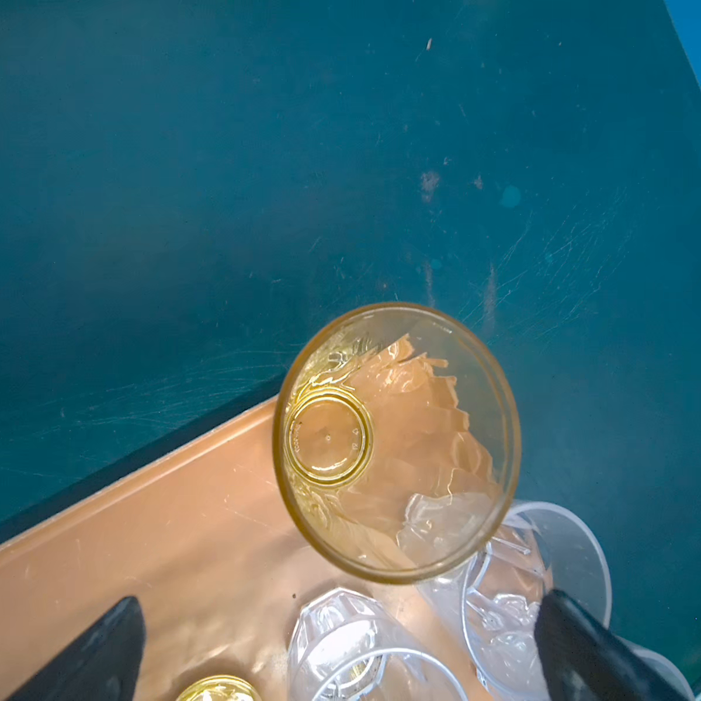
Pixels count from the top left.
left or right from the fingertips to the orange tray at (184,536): left
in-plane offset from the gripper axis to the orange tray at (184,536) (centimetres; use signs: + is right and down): [-9, 9]
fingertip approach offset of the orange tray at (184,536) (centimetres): 11
